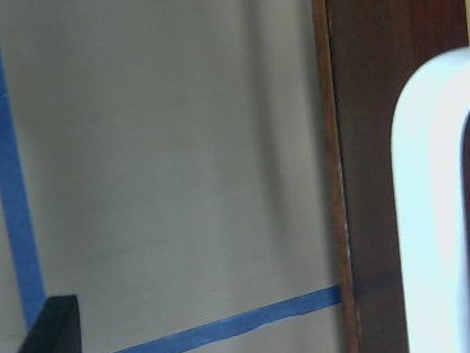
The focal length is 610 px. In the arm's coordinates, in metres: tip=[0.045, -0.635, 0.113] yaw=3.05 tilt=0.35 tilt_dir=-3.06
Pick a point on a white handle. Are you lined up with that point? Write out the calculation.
White handle: at (430, 203)
Where the gripper would land: (153, 207)
Offset right in the picture ≈ 0.027 m
Offset up in the picture ≈ 0.033 m
Picture right, in the arm's axes = (cos(yaw), sin(yaw)) = (cos(3.05), sin(3.05)) = (-0.996, 0.091)
Picture up, in the arm's axes = (-sin(yaw), cos(yaw)) = (-0.091, -0.996)
Move = offset right × picture right + offset up × picture up = 0.027 × (-0.996, 0.091) + 0.033 × (-0.091, -0.996) = (-0.030, -0.030) m
New position = tip + move = (0.045, -0.635) + (-0.030, -0.030) = (0.015, -0.665) m
Length of the move = √((-0.030)² + (-0.030)²) = 0.042 m
Lined up (within 0.02 m)? 0.042 ≥ 0.02, so no
